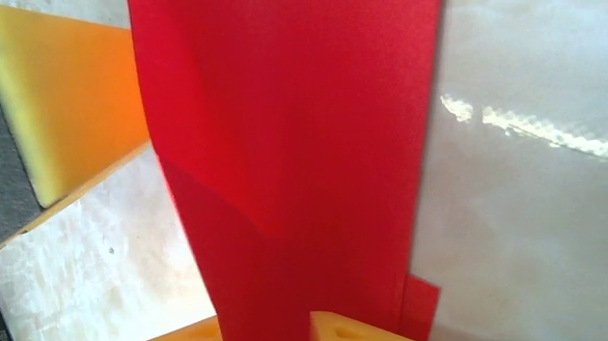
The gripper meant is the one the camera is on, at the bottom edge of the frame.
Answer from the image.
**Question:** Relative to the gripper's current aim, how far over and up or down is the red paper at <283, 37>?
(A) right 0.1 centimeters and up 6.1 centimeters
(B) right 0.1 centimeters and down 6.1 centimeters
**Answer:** (A) right 0.1 centimeters and up 6.1 centimeters

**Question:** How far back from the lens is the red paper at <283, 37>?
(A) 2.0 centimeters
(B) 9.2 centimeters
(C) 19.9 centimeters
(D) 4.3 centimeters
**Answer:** (B) 9.2 centimeters

